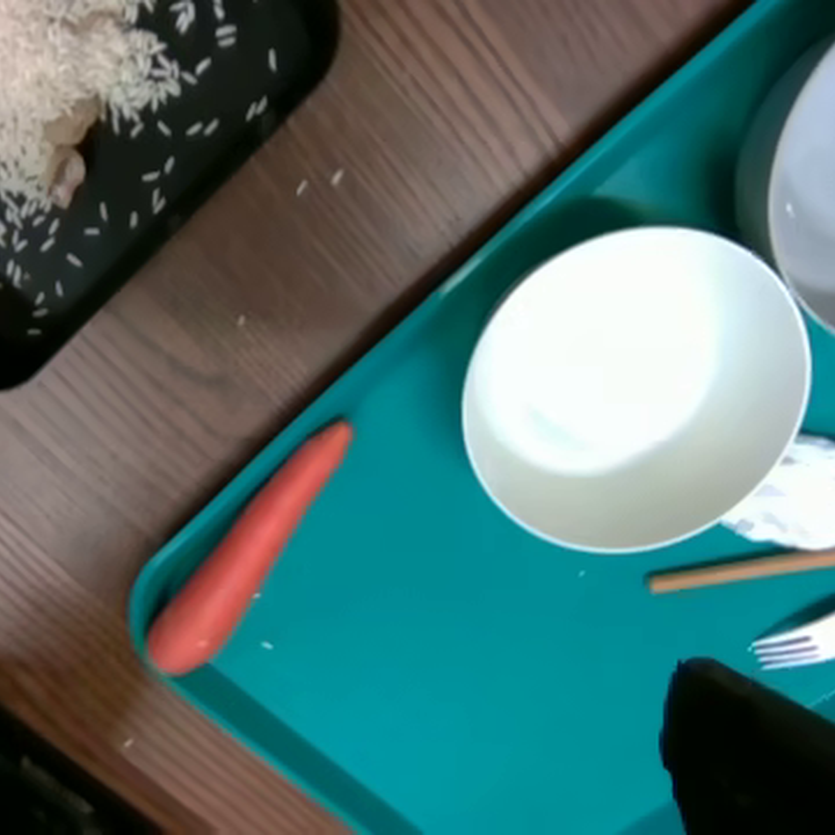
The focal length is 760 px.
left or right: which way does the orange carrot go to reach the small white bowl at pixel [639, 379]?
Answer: right
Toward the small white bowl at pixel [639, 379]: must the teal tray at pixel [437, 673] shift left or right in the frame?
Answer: right
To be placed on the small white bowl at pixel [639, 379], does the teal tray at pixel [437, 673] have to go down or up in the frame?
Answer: up
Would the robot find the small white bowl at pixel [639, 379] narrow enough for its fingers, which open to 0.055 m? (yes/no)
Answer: no
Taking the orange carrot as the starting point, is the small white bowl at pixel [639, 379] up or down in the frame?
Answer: up
